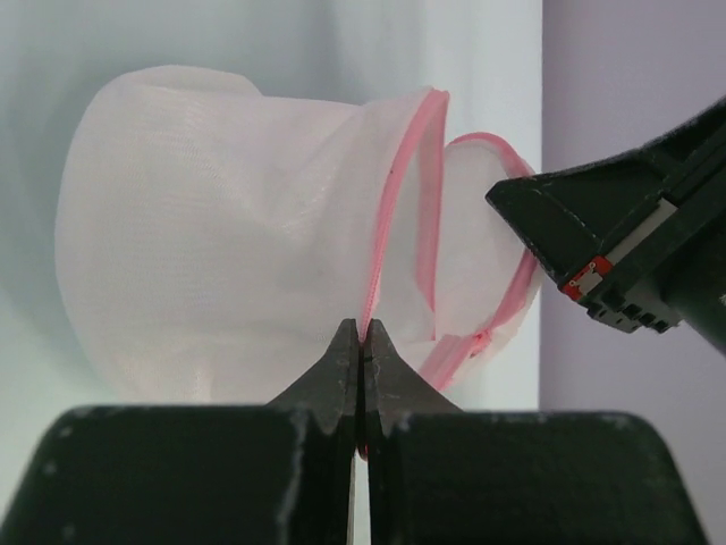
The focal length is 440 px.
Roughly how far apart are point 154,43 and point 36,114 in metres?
0.057

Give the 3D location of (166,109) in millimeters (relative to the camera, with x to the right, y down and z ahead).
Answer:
(-82, -68, 185)

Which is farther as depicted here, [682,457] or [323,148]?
[682,457]

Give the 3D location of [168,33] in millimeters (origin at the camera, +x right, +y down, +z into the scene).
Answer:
(-84, -103, 191)

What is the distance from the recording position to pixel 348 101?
0.276 meters

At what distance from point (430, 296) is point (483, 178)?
72 mm

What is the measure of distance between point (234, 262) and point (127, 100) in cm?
7.8

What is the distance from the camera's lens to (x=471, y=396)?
432 millimetres

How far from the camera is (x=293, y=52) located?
0.241m

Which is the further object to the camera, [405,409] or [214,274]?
[214,274]

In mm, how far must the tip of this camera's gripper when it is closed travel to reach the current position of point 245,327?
84

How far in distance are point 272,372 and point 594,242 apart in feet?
0.525

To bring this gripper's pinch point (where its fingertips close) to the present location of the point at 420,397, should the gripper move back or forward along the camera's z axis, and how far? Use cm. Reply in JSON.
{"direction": "back", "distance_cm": 6.6}

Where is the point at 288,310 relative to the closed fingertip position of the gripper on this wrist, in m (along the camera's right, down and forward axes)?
(-0.036, 0.001, 0.075)

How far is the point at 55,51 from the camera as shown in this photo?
0.161m

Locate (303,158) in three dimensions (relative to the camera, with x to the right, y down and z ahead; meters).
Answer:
(-0.031, -0.058, 0.225)

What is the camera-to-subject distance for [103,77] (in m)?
0.173

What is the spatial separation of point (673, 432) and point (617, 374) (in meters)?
0.091

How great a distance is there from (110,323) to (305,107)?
138 millimetres

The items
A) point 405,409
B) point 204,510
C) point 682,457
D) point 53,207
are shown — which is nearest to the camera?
point 204,510

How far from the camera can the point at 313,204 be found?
225 millimetres

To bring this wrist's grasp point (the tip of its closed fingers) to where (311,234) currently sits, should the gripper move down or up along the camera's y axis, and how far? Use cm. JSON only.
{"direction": "up", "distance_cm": 3.7}

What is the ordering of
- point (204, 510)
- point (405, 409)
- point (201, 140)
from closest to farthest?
point (204, 510) < point (405, 409) < point (201, 140)

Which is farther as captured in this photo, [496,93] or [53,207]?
[496,93]

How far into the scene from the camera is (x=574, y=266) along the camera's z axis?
7.65 inches

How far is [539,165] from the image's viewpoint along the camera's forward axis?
0.539 meters

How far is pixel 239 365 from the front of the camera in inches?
8.28
